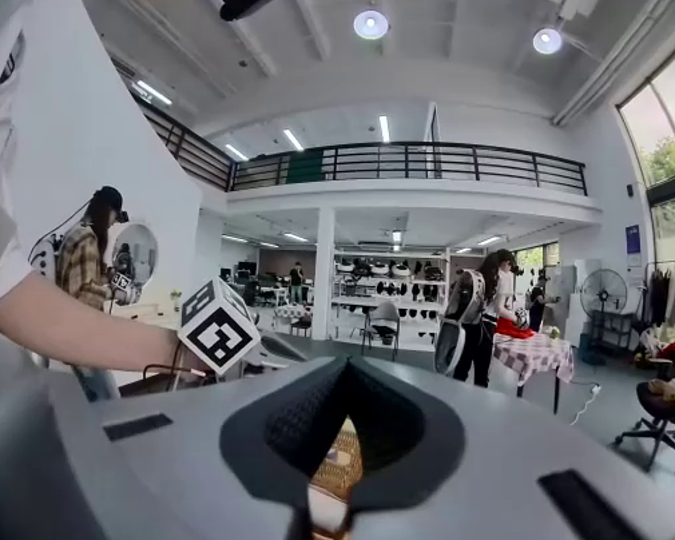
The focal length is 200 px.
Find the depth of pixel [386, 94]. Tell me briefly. From where the picture was taken, pixel [386, 94] is about 330.8 cm away.
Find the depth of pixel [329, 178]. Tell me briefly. From where the picture was taken, pixel [329, 178] is about 371.1 cm away.
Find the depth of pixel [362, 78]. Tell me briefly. From where the picture was taken, pixel [362, 78] is about 335.9 cm away.
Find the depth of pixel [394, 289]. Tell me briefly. From where the picture was taken, pixel [394, 289] is about 374.8 cm away.
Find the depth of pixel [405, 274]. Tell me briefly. From where the picture was taken, pixel [405, 274] is about 317.0 cm away.
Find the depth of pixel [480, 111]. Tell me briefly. From where the picture was taken, pixel [480, 111] is about 283.0 cm away.
